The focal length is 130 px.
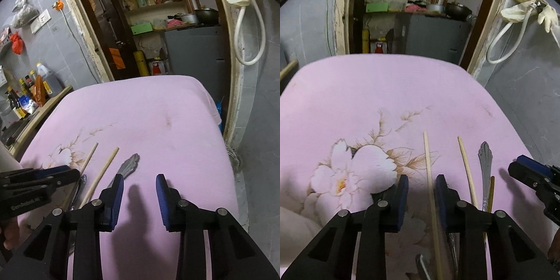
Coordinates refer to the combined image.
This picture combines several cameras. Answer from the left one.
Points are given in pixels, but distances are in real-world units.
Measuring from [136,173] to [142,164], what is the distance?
1.4 centimetres

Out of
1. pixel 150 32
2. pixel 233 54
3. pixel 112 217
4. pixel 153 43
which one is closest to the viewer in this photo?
pixel 112 217

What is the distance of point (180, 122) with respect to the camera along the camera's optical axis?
190 mm

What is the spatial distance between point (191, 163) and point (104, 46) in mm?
768

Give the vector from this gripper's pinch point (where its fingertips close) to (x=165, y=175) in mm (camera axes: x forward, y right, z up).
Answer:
(13, 29, 1)

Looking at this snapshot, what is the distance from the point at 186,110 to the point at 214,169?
0.114 m

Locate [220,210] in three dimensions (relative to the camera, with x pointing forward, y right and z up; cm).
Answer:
(6.3, 5.1, -4.4)

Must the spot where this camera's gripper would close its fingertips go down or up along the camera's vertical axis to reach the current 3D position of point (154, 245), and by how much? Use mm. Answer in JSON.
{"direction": "down", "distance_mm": 56}

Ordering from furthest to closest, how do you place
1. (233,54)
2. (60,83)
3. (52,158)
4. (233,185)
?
(60,83)
(233,54)
(52,158)
(233,185)

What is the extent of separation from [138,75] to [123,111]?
1357mm

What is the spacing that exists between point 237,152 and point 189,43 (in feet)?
2.966

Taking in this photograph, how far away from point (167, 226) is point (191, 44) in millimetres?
1023

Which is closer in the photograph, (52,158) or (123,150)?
(123,150)

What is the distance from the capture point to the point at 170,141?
0.171 meters

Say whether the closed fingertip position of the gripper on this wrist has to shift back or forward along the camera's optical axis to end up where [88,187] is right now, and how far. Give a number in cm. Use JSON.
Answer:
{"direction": "forward", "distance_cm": 3.2}

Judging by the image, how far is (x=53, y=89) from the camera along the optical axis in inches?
24.33

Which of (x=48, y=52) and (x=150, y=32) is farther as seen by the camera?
(x=150, y=32)

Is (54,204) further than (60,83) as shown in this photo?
No

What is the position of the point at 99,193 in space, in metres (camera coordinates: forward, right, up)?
(0.149, -0.050, -0.066)

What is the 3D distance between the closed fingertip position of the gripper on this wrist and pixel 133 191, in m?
0.020

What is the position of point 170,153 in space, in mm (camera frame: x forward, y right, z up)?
(159, 38, -16)

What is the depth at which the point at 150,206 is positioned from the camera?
0.122 m

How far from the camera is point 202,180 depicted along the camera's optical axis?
12.3 centimetres

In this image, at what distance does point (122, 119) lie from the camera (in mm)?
238

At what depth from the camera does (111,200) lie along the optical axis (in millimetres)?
82

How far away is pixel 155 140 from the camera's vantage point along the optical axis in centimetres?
18.1

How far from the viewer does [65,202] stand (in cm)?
15.3
